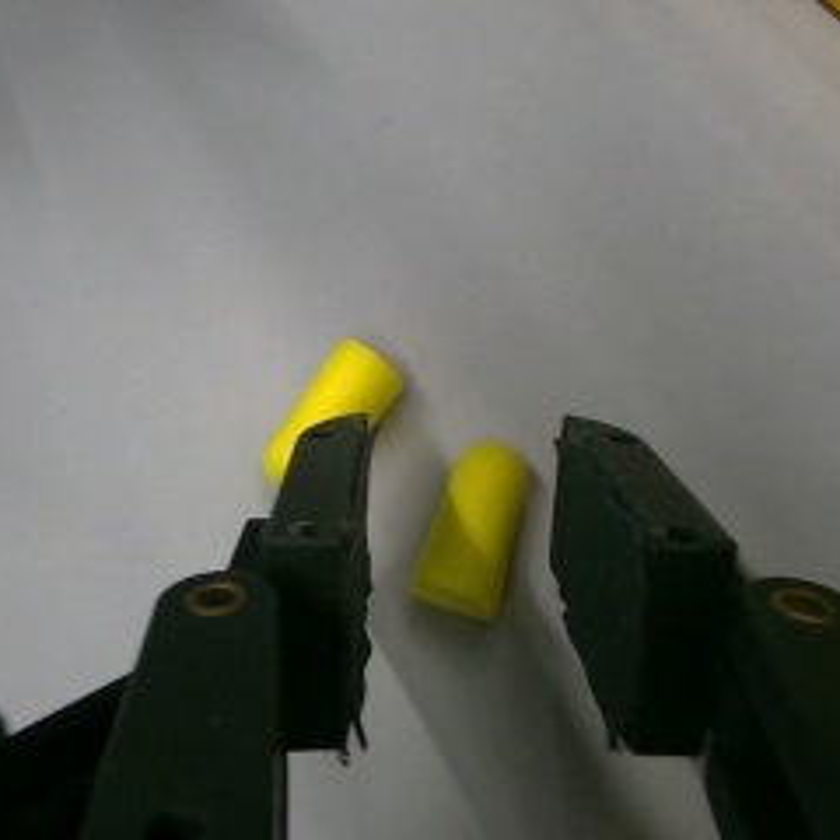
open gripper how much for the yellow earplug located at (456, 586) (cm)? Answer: 1.1cm
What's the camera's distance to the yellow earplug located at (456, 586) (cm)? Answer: 10.1cm
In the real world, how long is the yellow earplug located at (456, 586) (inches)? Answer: 1.0in
